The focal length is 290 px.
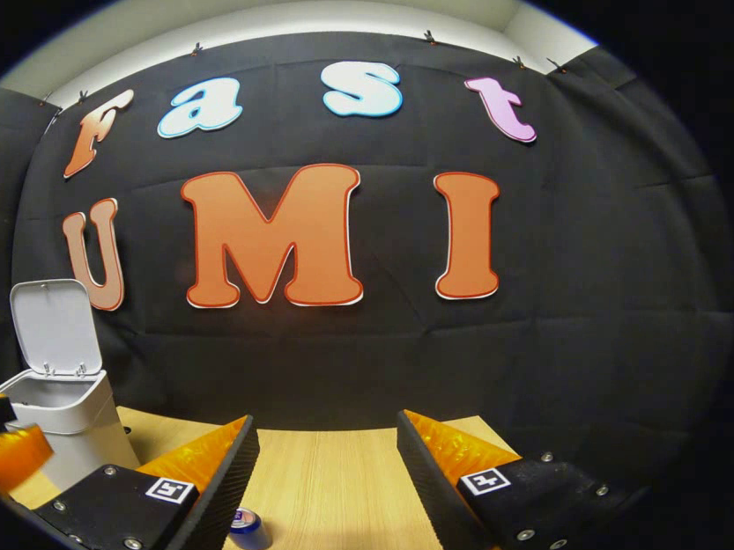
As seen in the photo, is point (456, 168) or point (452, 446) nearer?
point (452, 446)

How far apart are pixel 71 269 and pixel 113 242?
20.6cm

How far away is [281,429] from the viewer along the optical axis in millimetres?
584

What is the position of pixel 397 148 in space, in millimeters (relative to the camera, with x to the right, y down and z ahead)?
(76, -300, 537)

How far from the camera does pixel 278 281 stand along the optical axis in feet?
1.707

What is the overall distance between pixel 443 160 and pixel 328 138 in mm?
247

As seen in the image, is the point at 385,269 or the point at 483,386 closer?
the point at 385,269

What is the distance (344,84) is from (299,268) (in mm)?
513

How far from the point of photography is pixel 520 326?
61.1 cm

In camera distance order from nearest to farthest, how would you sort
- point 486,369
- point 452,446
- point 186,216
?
point 452,446 → point 186,216 → point 486,369

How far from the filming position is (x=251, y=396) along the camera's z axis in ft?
1.819

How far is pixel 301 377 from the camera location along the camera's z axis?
560 millimetres

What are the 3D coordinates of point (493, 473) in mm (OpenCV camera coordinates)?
(49, 73, 66)

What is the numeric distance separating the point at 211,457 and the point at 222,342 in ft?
1.684

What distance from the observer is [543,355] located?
631mm

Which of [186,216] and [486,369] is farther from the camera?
[486,369]

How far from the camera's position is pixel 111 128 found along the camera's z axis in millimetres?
427

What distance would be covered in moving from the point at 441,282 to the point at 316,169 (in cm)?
35.5

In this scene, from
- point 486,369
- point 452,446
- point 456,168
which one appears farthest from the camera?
point 486,369

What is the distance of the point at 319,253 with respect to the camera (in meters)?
0.524

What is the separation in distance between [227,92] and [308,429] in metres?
0.984

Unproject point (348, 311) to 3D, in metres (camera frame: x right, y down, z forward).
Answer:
(-0.035, 0.082, 0.548)

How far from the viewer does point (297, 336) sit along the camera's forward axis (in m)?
0.543
